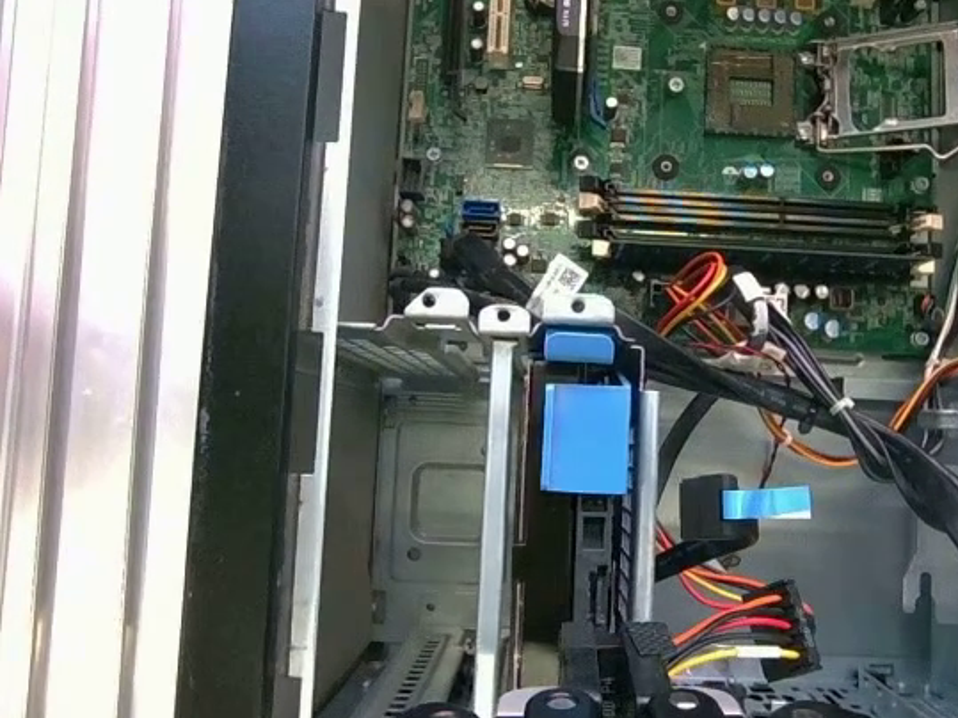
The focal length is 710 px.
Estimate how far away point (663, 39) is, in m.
0.327
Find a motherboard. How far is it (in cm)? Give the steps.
Pixel: (610, 105)
Edges: (402, 135), (928, 153)
Span in the image = √((928 − 402)² + (153 − 135)²) = 526 px
True span ≈ 23.9 cm
Depth = focal length × true span / span in the image = 710 × 23.9 / 526 = 32.3 cm
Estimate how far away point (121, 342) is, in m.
0.327
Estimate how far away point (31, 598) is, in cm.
31.8
